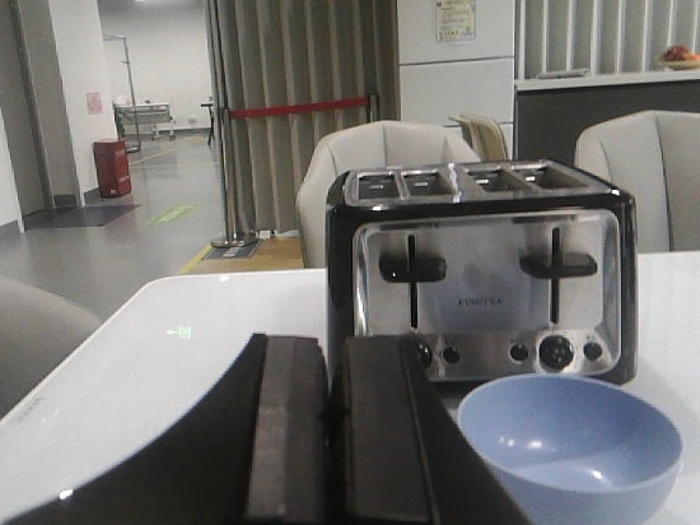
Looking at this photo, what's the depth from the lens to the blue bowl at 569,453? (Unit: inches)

17.9 in

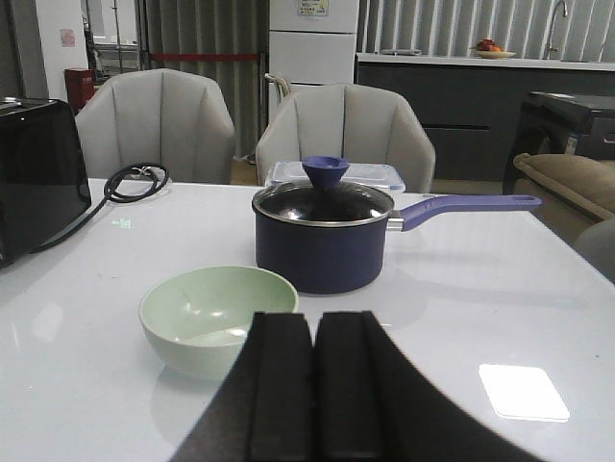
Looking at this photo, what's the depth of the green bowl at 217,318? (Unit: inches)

19.3 in

